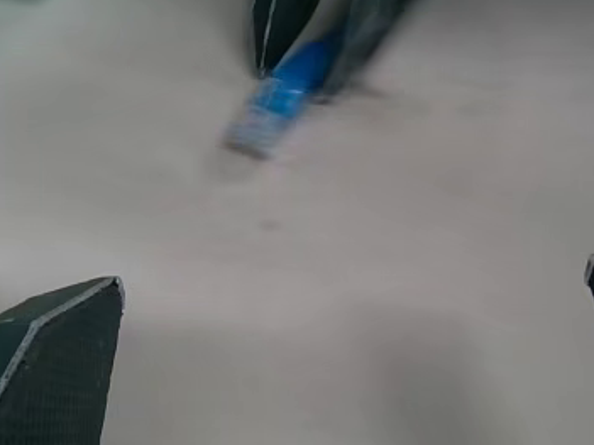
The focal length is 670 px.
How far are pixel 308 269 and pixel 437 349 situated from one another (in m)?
0.032

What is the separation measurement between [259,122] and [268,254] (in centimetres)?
3.9

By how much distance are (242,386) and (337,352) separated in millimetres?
20

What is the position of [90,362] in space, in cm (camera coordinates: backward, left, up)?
(-8.5, 2.7, -1.8)

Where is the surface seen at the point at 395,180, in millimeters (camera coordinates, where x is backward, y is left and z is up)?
(-157, -23, 10)

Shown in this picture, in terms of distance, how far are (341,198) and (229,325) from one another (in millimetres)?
41

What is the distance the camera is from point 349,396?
125 mm

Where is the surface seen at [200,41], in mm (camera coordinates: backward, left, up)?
(-184, 26, 49)

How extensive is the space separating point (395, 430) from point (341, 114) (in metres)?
0.082

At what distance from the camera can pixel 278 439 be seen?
0.120 meters

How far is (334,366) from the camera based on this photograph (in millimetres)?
129

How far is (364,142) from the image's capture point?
0.164 meters

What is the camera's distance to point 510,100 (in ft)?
0.553

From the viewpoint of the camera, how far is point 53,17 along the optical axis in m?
0.191

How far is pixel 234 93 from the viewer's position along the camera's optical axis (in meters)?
0.174

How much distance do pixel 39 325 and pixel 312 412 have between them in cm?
6.4

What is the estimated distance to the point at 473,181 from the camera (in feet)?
0.508

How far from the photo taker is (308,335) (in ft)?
0.438
